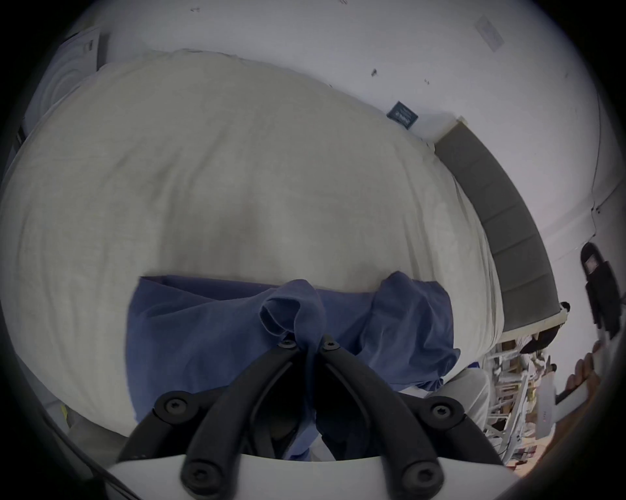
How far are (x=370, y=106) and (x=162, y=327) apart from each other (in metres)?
1.097

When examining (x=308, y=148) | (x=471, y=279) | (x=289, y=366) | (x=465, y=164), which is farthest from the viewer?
(x=465, y=164)

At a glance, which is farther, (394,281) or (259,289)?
(394,281)

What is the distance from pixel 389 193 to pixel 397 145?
0.339 m

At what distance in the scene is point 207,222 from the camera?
0.591ft

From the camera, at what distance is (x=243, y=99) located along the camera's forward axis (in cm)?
29.4

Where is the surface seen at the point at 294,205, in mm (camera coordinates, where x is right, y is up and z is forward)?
(-25, 61, 242)

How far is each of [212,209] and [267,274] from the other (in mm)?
97

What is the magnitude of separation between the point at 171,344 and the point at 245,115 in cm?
37.2

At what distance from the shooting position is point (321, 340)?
9.8cm

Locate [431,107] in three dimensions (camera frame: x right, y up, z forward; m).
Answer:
(0.705, 0.856, 0.735)

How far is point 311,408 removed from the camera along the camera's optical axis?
0.273 ft

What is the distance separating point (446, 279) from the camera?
0.359 m

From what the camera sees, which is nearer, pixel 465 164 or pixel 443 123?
pixel 465 164

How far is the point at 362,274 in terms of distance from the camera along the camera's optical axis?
0.251 meters

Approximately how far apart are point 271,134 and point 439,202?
533mm

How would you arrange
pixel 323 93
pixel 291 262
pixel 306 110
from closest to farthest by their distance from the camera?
pixel 291 262 < pixel 306 110 < pixel 323 93

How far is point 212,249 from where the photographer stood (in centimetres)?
17.3

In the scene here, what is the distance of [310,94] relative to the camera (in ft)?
1.473

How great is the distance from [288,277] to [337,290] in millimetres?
66

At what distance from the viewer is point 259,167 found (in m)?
0.239

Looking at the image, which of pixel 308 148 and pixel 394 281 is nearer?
pixel 394 281

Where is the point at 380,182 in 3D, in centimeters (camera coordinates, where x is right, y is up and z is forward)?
(14.7, 15.0, 37.0)
